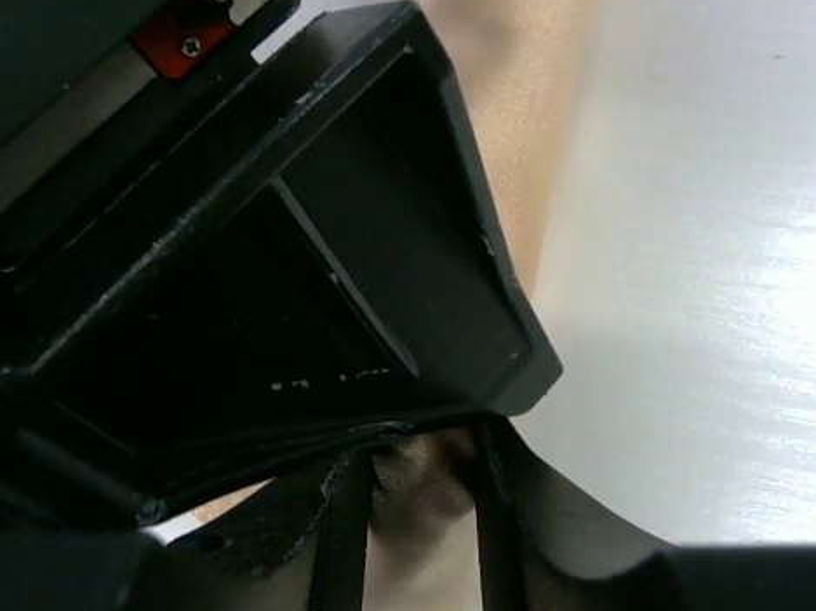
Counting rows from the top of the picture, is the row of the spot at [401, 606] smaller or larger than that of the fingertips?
Larger
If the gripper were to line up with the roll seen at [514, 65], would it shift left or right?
Right
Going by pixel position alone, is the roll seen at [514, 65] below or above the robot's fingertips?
Above
